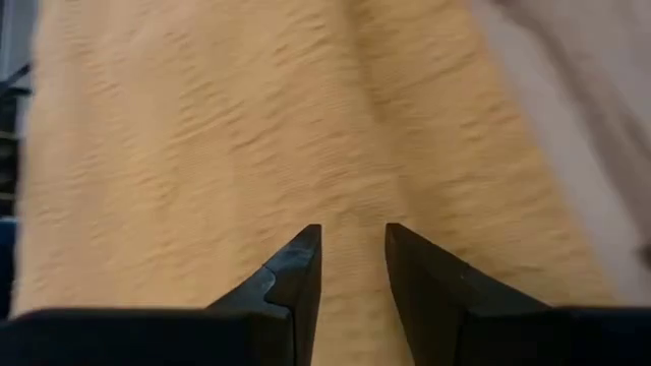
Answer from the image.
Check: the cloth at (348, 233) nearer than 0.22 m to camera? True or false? True.
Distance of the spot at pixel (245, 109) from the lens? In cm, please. 15.9 cm.
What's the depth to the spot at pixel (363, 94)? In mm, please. 134 mm.
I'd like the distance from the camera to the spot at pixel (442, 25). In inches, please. 5.0 in.
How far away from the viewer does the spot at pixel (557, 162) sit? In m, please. 0.107 m.
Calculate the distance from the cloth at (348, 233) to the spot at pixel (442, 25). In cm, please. 8.8 cm.
